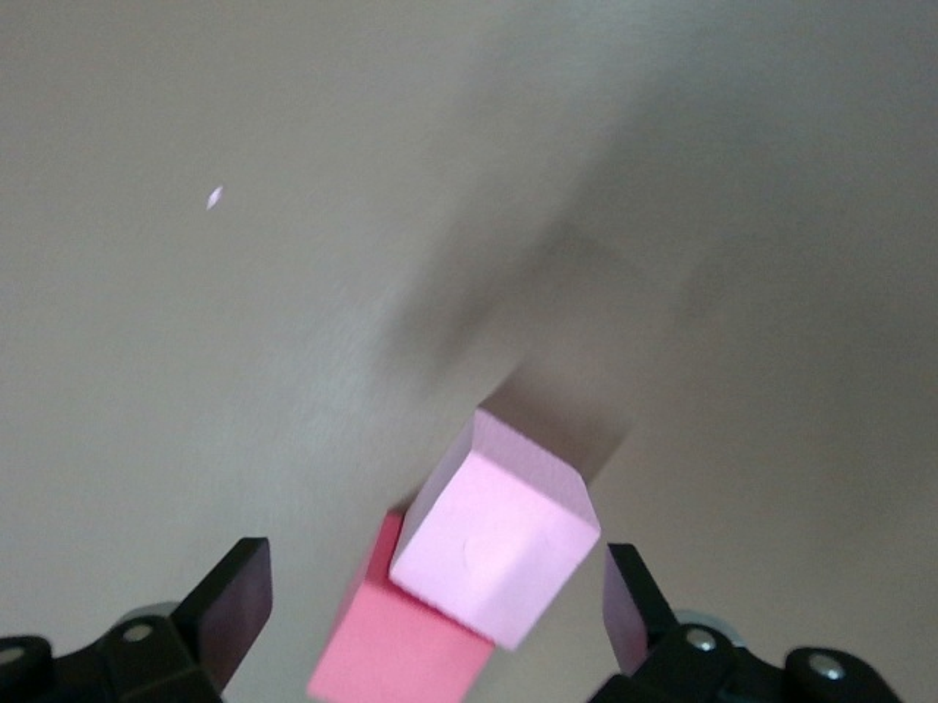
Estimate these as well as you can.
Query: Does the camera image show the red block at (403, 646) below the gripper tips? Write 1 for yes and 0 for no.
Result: 1
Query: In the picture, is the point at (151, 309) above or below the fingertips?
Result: above
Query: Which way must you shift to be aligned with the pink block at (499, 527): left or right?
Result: right
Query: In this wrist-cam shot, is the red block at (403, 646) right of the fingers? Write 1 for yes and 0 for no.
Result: 0
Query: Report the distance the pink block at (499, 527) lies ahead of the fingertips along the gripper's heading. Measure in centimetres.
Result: 5.3cm
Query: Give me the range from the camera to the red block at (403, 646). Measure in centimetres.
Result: 23.0cm
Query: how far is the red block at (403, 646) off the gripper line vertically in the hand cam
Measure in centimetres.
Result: down 6.1cm
